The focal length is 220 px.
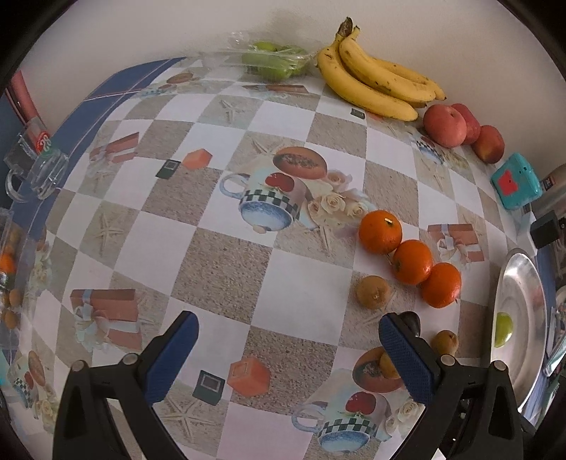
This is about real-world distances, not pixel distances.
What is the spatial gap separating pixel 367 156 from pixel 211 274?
19.6cm

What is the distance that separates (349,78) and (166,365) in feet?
1.147

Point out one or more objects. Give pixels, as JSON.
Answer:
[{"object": "teal box", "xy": [517, 180]}]

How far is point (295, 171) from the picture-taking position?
7.74 inches

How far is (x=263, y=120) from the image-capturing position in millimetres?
217

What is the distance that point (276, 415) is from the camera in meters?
0.124

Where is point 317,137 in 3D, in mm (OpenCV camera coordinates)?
(34, -121, 213)

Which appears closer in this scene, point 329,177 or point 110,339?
point 110,339

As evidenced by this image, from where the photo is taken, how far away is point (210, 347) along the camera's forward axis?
139 millimetres

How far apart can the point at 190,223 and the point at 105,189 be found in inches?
5.09

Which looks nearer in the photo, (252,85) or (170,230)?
(170,230)

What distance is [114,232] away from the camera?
159mm

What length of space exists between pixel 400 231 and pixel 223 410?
0.635ft

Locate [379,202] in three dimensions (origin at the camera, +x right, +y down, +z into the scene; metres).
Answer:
(0.089, -0.045, 0.194)

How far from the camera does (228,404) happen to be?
0.124 metres

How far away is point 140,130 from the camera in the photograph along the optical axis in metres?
0.202

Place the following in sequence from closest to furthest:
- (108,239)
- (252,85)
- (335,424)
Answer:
(335,424) < (108,239) < (252,85)

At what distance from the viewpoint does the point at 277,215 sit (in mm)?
180
